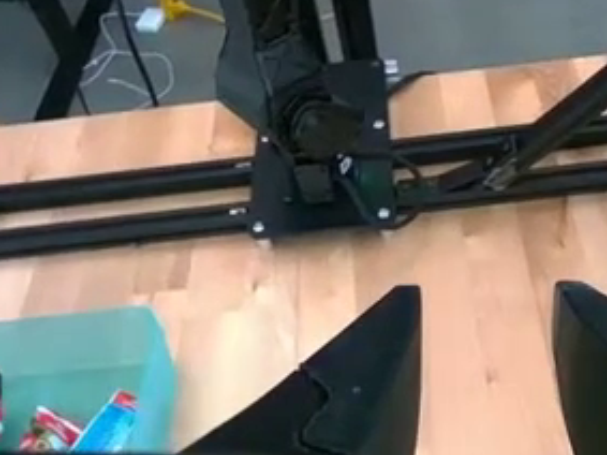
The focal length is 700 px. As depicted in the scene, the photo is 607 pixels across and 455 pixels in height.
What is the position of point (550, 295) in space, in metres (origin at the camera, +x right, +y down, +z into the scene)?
(0.192, 0.053, 0.522)

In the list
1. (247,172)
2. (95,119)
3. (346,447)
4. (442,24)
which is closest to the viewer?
(346,447)

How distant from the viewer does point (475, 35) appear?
76.63 inches

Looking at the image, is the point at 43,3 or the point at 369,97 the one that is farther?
the point at 43,3

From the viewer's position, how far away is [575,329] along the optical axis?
0.298 ft

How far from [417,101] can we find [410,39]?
4.547 feet

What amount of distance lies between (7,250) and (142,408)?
24.6 centimetres

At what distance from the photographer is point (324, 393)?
7.2cm

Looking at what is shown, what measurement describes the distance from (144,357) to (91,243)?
0.467ft

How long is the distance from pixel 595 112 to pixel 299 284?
10.63 inches

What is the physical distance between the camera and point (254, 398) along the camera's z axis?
0.225ft

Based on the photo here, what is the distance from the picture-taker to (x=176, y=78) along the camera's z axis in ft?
6.64

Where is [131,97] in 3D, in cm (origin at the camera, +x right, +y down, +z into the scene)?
(-48.2, -37.4, 206.3)

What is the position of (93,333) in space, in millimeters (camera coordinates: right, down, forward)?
(-151, 77, 537)

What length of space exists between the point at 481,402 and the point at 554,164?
8.95 inches

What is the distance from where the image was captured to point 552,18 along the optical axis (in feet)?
6.34

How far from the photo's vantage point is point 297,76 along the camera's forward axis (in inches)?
19.86

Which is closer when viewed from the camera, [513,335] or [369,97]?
[513,335]

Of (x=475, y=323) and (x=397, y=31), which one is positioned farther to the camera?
(x=397, y=31)

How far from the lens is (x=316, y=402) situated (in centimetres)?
7.1

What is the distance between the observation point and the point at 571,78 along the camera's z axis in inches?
25.99

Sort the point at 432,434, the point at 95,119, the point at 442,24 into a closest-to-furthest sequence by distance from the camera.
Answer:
the point at 432,434 < the point at 95,119 < the point at 442,24

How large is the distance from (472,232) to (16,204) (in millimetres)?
420
